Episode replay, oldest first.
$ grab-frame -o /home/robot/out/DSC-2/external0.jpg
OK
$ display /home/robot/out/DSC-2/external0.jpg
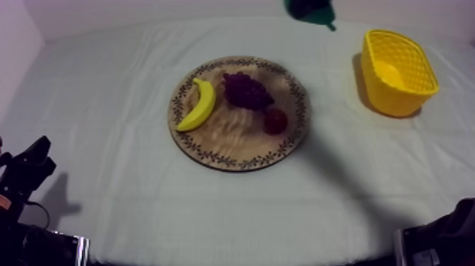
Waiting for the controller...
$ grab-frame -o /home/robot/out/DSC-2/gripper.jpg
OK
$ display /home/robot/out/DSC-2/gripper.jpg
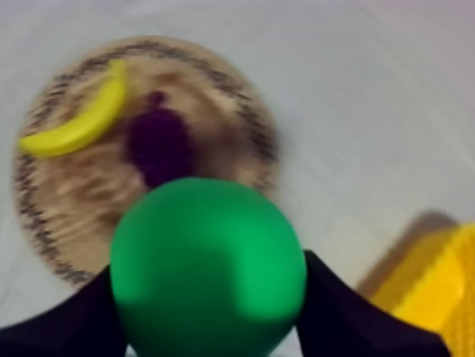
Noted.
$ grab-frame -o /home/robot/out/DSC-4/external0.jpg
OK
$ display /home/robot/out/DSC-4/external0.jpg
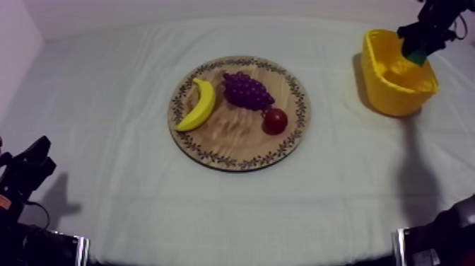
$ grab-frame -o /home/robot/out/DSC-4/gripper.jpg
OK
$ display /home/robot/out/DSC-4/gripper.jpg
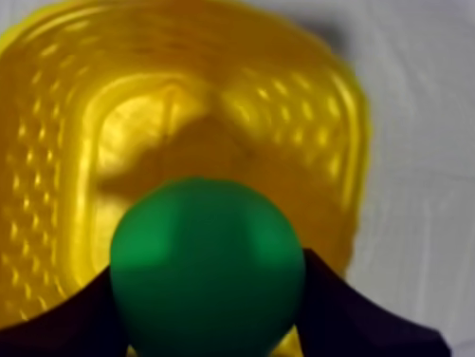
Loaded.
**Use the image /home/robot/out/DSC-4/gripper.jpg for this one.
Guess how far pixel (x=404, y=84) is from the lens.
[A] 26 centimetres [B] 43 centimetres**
A

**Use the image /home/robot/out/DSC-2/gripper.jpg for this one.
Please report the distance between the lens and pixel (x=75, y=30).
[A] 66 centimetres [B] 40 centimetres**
B

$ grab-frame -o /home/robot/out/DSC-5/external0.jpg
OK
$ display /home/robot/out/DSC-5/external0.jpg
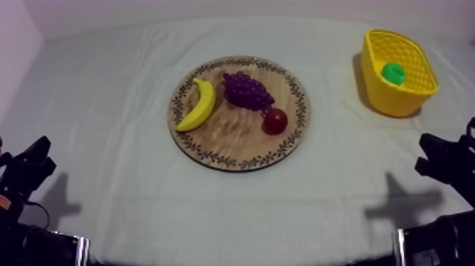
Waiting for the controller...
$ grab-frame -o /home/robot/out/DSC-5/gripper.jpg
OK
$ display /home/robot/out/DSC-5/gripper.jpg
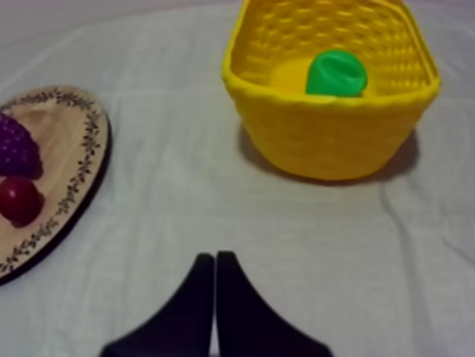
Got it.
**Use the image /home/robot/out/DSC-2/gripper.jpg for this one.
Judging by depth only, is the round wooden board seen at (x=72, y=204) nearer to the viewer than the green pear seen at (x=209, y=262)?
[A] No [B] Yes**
A

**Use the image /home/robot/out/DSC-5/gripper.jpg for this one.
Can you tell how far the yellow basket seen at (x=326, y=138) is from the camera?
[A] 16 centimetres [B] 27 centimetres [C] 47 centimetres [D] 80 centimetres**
B

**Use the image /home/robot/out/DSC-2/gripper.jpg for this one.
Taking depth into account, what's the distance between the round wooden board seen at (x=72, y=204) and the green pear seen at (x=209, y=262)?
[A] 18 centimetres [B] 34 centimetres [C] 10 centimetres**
B

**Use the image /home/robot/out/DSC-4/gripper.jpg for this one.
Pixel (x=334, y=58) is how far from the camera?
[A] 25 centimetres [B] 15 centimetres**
A

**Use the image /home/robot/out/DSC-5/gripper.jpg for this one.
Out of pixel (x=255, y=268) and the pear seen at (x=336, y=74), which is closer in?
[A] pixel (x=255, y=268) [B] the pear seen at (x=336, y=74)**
A

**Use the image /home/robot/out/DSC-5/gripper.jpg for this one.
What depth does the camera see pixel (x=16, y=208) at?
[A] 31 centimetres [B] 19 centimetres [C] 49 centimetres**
A

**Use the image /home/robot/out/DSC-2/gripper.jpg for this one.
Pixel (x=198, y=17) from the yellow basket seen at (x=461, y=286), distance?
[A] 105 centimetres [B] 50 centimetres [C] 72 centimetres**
B

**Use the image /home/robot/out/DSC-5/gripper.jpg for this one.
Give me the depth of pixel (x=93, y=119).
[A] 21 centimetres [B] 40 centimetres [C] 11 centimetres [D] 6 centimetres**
B

